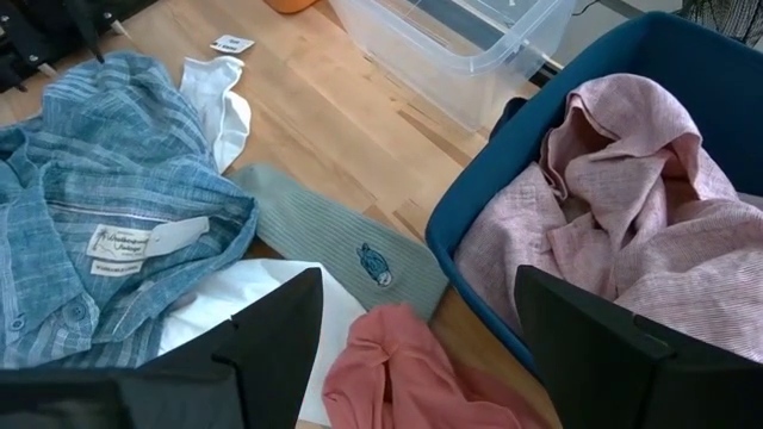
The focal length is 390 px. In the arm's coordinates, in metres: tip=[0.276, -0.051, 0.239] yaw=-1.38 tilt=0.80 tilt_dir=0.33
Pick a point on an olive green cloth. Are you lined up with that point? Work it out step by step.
Olive green cloth: pixel (340, 243)
Spot straight below the gripper: (440, 349)
Error right in the picture ≈ -0.094 m
Error up in the picture ≈ 0.105 m
Picture right, in the arm's axes = (cos(yaw), sin(yaw)) = (cos(-1.38), sin(-1.38)) = (0.190, -0.982)
Picture up, in the arm's axes = (-sin(yaw), cos(yaw)) = (0.982, 0.190)
Move = error right · picture right + error up · picture up = -0.094 · (0.190, -0.982) + 0.105 · (0.982, 0.190) = (0.085, 0.112) m
New position = tip + move = (0.276, -0.051) + (0.085, 0.112) = (0.361, 0.061) m
Length of the move = √(0.085² + 0.112²) = 0.141 m
Lined up (within 0.02 m)? 0.141 ≥ 0.02, so no
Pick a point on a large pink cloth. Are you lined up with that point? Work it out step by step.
Large pink cloth: pixel (620, 227)
Spot straight below the gripper: (440, 349)
Error right in the picture ≈ 0.123 m
Error up in the picture ≈ 0.070 m
Picture right, in the arm's axes = (cos(yaw), sin(yaw)) = (cos(-1.38), sin(-1.38)) = (0.190, -0.982)
Picture up, in the arm's axes = (-sin(yaw), cos(yaw)) = (0.982, 0.190)
Move = error right · picture right + error up · picture up = 0.123 · (0.190, -0.982) + 0.070 · (0.982, 0.190) = (0.092, -0.107) m
New position = tip + move = (0.276, -0.051) + (0.092, -0.107) = (0.368, -0.158) m
Length of the move = √(0.092² + (-0.107)²) = 0.141 m
Lined up (within 0.02 m)? 0.141 ≥ 0.02, so no
